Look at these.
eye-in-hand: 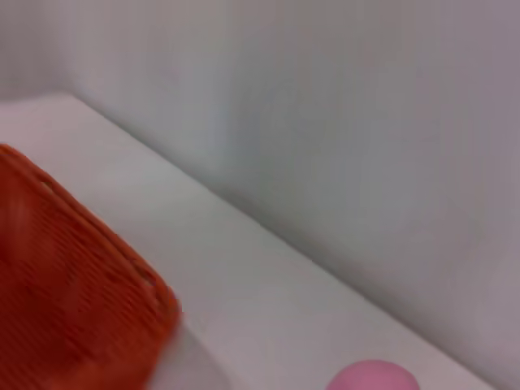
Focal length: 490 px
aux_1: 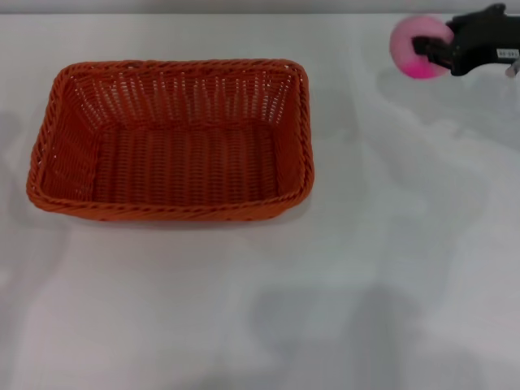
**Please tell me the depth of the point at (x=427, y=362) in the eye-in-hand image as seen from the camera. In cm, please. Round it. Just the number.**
38

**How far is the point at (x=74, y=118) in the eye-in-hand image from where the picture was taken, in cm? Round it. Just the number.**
70

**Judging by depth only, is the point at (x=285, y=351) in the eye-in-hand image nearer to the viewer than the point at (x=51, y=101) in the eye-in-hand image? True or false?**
True.

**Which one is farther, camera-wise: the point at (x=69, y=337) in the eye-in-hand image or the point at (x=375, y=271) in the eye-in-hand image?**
point at (x=375, y=271) in the eye-in-hand image

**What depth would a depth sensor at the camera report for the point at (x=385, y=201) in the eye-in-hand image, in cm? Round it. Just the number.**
41

